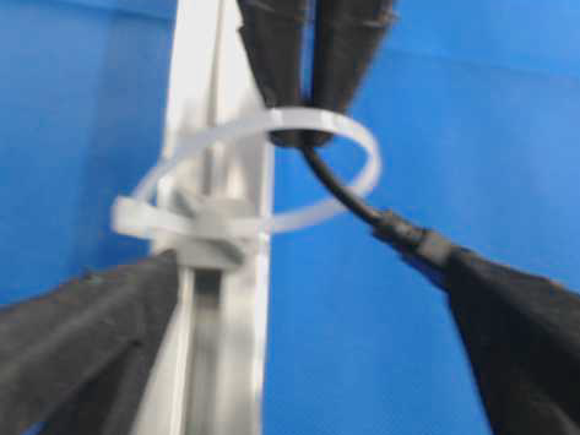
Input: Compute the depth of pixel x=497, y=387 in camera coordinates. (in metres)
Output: 0.132 metres
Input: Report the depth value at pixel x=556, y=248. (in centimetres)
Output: 24.8 centimetres
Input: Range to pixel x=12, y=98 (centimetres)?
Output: 23.4 centimetres
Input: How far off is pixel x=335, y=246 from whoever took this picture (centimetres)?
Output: 23.1 centimetres
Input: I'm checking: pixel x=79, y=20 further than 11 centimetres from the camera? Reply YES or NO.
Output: YES
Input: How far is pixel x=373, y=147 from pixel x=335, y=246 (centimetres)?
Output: 7.3 centimetres
